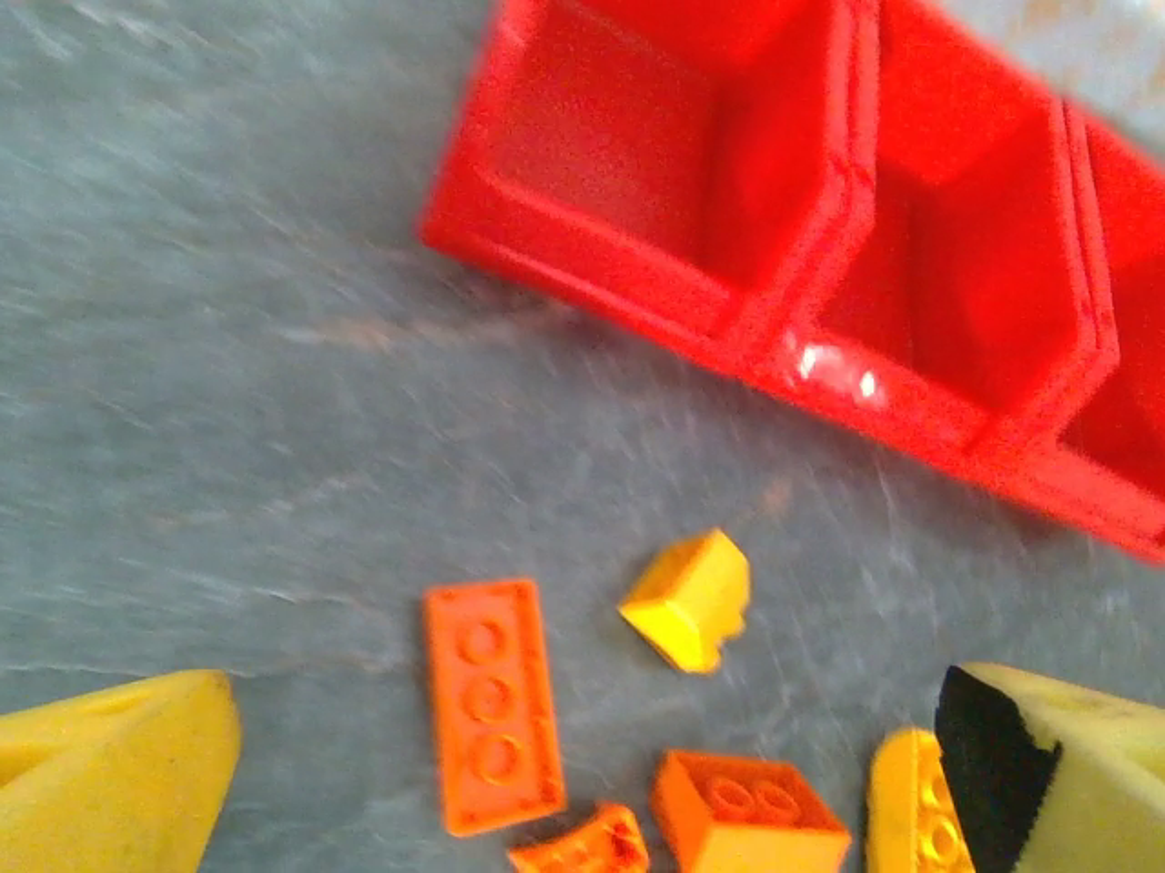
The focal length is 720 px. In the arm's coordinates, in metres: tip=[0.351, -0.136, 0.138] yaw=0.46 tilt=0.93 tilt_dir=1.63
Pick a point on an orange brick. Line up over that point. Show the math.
Orange brick: at (747, 810)
Spot straight below the gripper: (380, 715)
Offset right in the image ≈ 0.100 m
Offset up in the image ≈ -0.026 m
Image right, in the arm's axes = (cos(yaw), sin(yaw)) = (cos(0.46), sin(0.46)) = (0.896, 0.444)
Image up, in the arm's axes = (-sin(yaw), cos(yaw)) = (-0.444, 0.896)
Move = offset right × image right + offset up × image up = 0.100 × (0.896, 0.444) + (-0.026) × (-0.444, 0.896) = (0.101, 0.021) m
Goal = tip + move = (0.351, -0.136) + (0.101, 0.021) = (0.452, -0.115) m
Distance to move = √(0.101² + 0.021²) = 0.103 m
Lined up already (within 0.02 m)? 0.103 ≥ 0.02, so no
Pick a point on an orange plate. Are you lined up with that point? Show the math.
Orange plate: at (492, 701)
Spot straight below the gripper: (380, 715)
Offset right in the image ≈ 0.028 m
Offset up in the image ≈ 0.003 m
Image right, in the arm's axes = (cos(yaw), sin(yaw)) = (cos(0.46), sin(0.46)) = (0.896, 0.444)
Image up, in the arm's axes = (-sin(yaw), cos(yaw)) = (-0.444, 0.896)
Move = offset right × image right + offset up × image up = 0.028 × (0.896, 0.444) + 0.003 × (-0.444, 0.896) = (0.024, 0.015) m
Goal = tip + move = (0.351, -0.136) + (0.024, 0.015) = (0.375, -0.121) m
Distance to move = √(0.024² + 0.015²) = 0.028 m
Lined up (within 0.02 m)? 0.028 ≥ 0.02, so no
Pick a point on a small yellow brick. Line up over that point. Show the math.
Small yellow brick: at (688, 601)
Spot straight below the gripper: (380, 715)
Offset right in the image ≈ 0.081 m
Offset up in the image ≈ 0.031 m
Image right, in the arm's axes = (cos(yaw), sin(yaw)) = (cos(0.46), sin(0.46)) = (0.896, 0.444)
Image up, in the arm's axes = (-sin(yaw), cos(yaw)) = (-0.444, 0.896)
Move = offset right × image right + offset up × image up = 0.081 × (0.896, 0.444) + 0.031 × (-0.444, 0.896) = (0.059, 0.064) m
Goal = tip + move = (0.351, -0.136) + (0.059, 0.064) = (0.410, -0.072) m
Distance to move = √(0.059² + 0.064²) = 0.087 m
Lined up already (within 0.02 m)? 0.087 ≥ 0.02, so no
